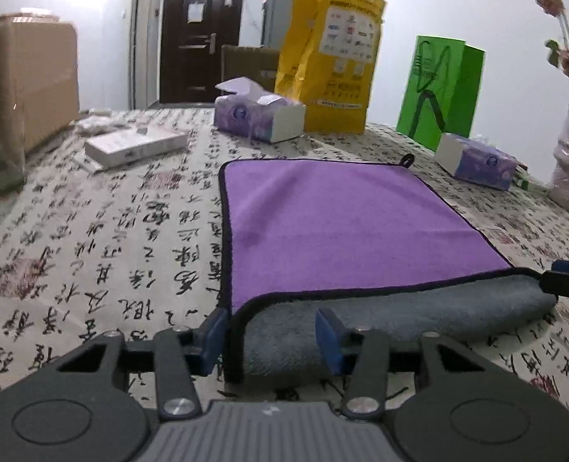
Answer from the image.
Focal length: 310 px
the spot at pixel (200, 7) depth from viewpoint - 355.9 centimetres.
straight-line distance the worktop at (64, 252) to the spot at pixel (198, 52) - 462.5 centimetres.
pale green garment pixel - Not visible.
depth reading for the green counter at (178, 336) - Not visible.
the spot at pixel (9, 241) depth (from camera) - 20.4 centimetres.
